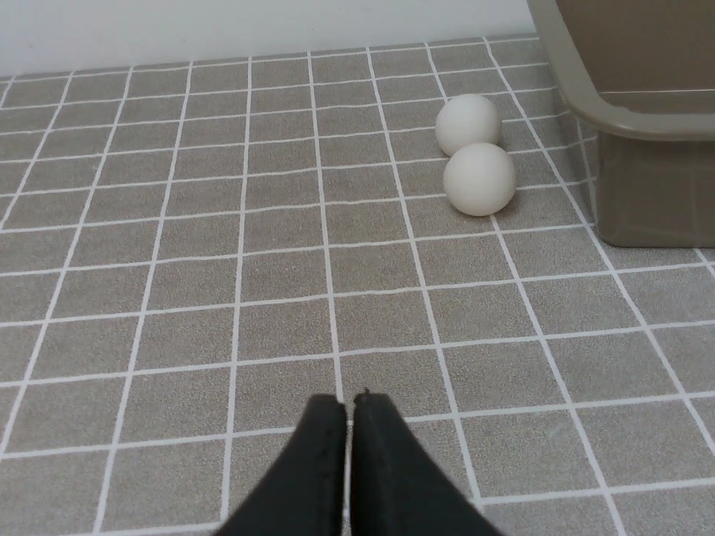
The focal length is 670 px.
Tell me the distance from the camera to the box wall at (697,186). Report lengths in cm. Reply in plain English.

Roughly 31.7 cm from the viewpoint.

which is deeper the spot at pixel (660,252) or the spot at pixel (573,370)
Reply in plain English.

The spot at pixel (660,252) lies farther out.

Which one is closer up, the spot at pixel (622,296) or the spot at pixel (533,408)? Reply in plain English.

The spot at pixel (533,408) is nearer the lens.

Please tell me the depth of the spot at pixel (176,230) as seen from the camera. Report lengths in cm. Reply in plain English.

Estimated at 37.6 cm.

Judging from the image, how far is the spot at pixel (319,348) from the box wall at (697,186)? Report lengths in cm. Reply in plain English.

I get 18.9 cm.

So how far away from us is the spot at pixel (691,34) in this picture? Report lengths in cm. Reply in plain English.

It's roughly 44.5 cm from the lens.

